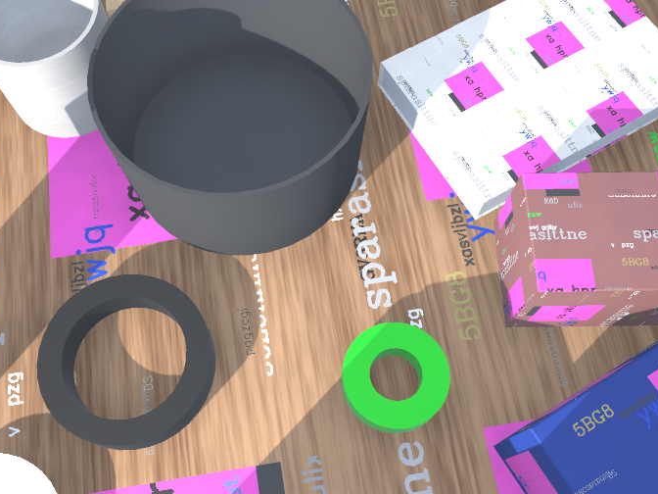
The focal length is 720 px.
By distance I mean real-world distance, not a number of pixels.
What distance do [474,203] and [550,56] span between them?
12.2 centimetres

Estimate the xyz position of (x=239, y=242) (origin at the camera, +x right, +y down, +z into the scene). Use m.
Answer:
(-0.058, -0.003, 0.459)

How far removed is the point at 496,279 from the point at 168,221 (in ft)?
0.715

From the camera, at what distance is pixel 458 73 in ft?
1.654

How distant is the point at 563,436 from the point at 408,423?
93 millimetres

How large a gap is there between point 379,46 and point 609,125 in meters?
0.175

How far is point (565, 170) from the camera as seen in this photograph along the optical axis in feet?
1.667

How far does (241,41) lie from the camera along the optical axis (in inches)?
20.68

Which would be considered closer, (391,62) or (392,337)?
(392,337)

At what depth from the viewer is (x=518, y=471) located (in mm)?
418

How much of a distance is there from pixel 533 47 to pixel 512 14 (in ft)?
0.103

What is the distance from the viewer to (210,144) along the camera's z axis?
508mm

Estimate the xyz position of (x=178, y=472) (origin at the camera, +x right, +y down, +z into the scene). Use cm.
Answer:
(-9.1, 13.6, 42.9)

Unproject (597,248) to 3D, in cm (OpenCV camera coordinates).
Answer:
(15.0, 0.1, 40.7)

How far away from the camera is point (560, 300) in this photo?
0.413m

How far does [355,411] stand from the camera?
432 mm

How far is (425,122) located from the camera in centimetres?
48.9

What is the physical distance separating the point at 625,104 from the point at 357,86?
184 millimetres

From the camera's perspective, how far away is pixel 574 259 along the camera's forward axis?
1.327ft
